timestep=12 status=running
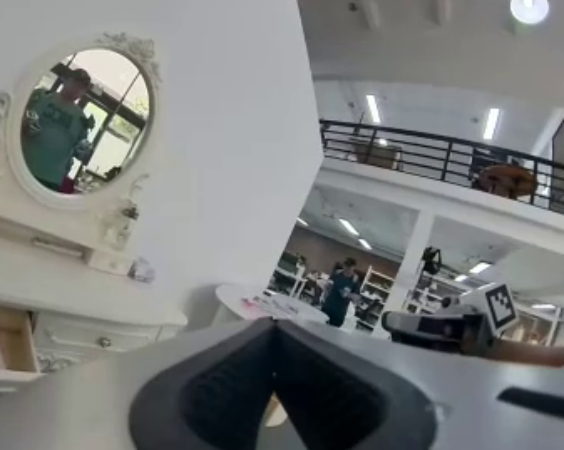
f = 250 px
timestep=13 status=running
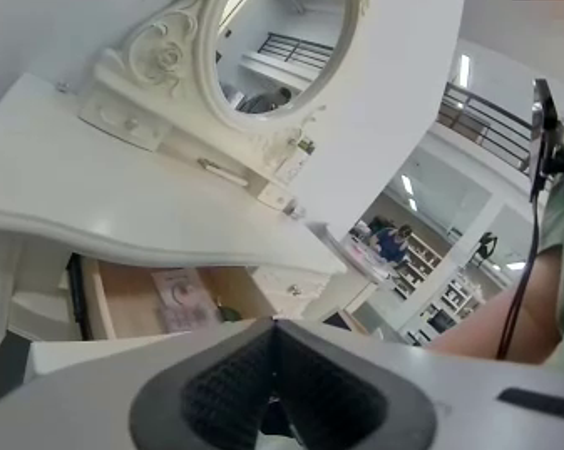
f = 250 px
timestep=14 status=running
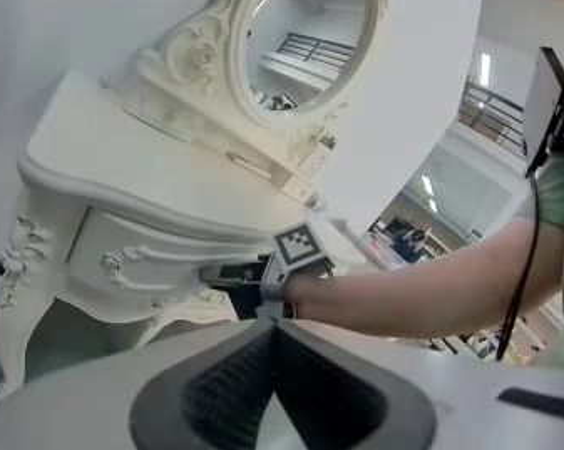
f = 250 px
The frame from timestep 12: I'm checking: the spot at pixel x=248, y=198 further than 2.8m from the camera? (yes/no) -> no
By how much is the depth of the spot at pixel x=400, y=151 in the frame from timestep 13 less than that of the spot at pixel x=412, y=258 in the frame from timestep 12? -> 1.50m
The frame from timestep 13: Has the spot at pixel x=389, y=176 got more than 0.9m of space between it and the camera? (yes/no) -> yes
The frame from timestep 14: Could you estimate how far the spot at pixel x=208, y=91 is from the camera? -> about 0.59m
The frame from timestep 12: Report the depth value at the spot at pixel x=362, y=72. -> about 4.65m
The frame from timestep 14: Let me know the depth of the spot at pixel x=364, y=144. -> about 1.22m
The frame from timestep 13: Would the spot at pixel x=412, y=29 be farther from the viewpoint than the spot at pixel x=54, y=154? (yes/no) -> yes
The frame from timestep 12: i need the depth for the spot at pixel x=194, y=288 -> about 1.47m
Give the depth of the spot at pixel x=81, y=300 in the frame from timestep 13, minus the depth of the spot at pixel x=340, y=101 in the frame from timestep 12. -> -5.25m
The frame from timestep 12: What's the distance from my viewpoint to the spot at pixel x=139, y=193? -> about 0.98m
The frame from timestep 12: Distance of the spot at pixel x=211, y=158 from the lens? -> about 1.25m
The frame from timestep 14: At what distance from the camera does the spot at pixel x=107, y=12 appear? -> about 0.36m
